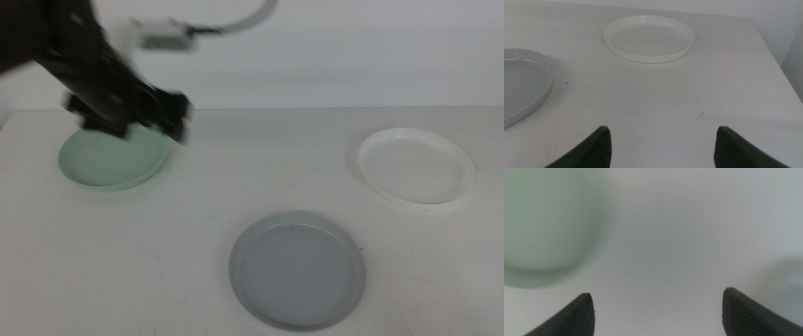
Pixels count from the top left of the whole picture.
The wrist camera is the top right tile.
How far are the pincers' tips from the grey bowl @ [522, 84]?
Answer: 29.9 cm
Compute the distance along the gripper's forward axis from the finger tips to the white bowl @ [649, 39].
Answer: 36.3 cm
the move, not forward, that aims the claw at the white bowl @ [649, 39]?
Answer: 1.8 cm to the left, then 0.3 cm up
